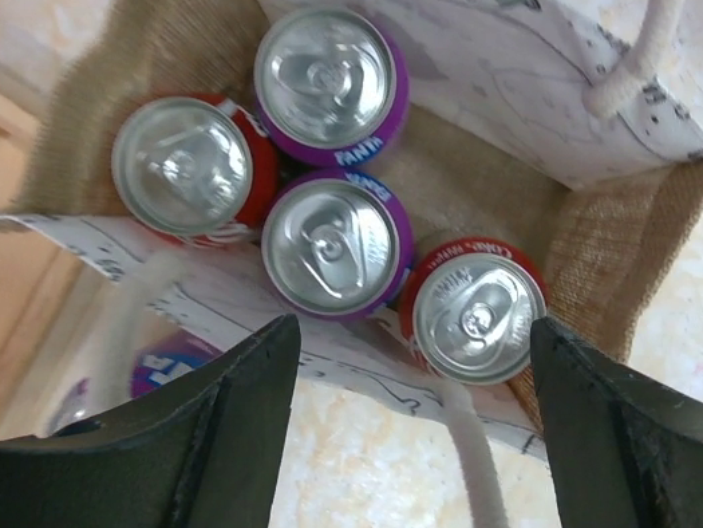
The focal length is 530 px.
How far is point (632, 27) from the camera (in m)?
0.31
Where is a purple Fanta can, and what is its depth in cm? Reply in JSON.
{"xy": [178, 354], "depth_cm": 25.9}
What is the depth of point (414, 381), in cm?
20.6
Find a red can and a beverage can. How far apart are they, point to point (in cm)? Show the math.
Red can: pixel (193, 157), depth ≈ 20.3 cm
Beverage can: pixel (473, 298), depth ≈ 20.9 cm
Offset in the image plane ≈ 12.3 cm
Depth offset = 20.9 - 20.3 = 0.6 cm
Distance = √(offset in the image plane² + depth offset²) = √(12.3² + 0.6²) = 12.3 cm
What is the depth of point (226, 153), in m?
0.20
